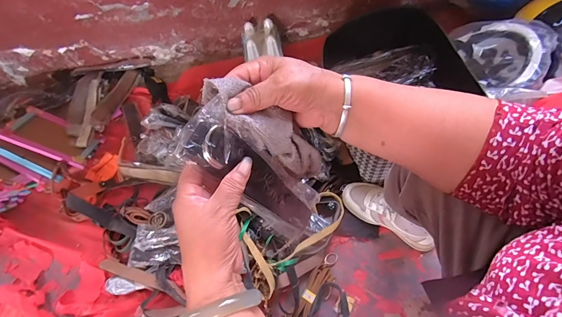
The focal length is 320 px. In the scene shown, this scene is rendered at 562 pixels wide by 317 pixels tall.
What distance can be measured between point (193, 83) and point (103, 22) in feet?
1.008

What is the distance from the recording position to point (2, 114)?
36.43 inches

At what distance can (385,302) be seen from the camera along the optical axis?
2.431 feet

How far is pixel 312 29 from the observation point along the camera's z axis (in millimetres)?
1107

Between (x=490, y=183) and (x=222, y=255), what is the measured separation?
261 millimetres

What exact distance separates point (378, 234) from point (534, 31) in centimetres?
63.6

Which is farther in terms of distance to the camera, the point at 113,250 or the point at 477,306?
the point at 113,250

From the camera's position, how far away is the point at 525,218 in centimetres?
30.4

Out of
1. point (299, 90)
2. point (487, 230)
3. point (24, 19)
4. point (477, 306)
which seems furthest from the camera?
point (24, 19)

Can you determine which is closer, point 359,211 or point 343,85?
point 343,85

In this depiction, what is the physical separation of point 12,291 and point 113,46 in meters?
0.761

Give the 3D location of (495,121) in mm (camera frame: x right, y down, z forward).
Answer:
(200, -34, 302)

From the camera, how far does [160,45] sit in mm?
1073

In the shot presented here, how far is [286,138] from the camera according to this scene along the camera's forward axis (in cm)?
31.0

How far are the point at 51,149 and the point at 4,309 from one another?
41.9 centimetres

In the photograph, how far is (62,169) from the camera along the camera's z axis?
34.34 inches

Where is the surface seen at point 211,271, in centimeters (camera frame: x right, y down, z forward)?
(-5.7, 9.3, 26.3)

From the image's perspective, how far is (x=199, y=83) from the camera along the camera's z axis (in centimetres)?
106.3

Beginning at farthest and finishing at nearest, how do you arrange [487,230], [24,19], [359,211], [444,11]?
[444,11] > [24,19] > [359,211] > [487,230]

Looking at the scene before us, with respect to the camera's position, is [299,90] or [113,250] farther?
[113,250]

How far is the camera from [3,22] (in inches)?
36.20

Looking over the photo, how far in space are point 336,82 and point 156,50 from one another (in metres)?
0.955

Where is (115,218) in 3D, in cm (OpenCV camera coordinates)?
(-43.9, 15.9, 84.3)
